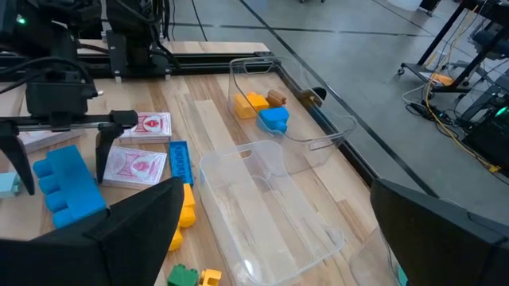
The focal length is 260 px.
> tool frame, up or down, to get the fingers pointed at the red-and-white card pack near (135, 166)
down
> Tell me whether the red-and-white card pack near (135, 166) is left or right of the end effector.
left
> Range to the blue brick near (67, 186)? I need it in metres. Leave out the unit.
0.350
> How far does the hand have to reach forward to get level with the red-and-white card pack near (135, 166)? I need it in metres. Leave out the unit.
0.277
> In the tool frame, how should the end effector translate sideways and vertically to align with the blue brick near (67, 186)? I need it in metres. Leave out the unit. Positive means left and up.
[0.264, -0.121]
